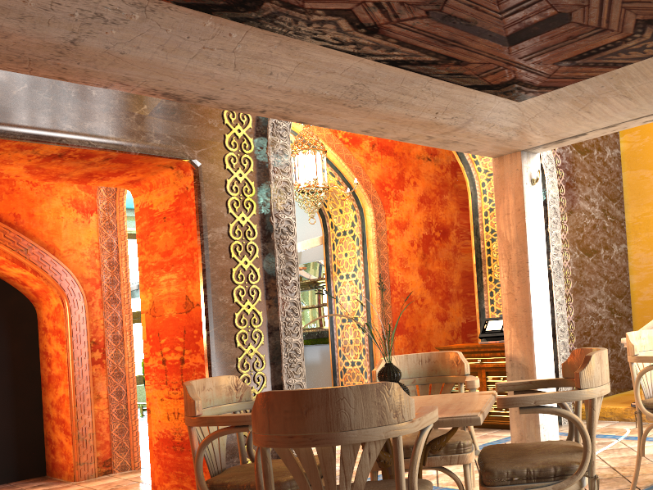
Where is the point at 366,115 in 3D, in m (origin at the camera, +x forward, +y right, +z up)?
(3.68, 0.20, 0.66)

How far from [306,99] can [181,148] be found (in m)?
2.31

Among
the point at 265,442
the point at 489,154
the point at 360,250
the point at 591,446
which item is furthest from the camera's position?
the point at 360,250

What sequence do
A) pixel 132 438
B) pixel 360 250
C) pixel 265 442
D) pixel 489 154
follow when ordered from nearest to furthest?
1. pixel 265 442
2. pixel 489 154
3. pixel 132 438
4. pixel 360 250

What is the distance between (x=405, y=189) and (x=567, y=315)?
391cm

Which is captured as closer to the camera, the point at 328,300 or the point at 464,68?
the point at 464,68

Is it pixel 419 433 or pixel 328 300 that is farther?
pixel 328 300

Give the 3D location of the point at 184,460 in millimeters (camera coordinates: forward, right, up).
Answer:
(5672, -1072, -1695)

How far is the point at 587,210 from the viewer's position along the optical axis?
347 inches

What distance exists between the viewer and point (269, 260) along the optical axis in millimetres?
5822

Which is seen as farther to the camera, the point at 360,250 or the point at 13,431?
the point at 360,250

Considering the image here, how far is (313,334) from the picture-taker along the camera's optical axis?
41.6 feet

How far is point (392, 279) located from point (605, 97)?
7385 millimetres

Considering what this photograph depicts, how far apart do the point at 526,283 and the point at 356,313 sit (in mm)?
6527

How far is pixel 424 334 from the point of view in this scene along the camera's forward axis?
11154 mm

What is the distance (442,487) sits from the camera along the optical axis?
553cm

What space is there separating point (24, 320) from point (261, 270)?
4.04 metres

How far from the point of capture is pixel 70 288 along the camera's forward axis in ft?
26.5

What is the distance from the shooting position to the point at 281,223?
5.82m

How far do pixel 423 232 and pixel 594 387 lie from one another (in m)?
8.42

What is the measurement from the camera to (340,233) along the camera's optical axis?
37.0 feet

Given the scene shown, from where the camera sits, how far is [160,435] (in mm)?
6015

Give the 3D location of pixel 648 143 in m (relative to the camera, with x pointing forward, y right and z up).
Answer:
(9.18, 4.39, 1.43)
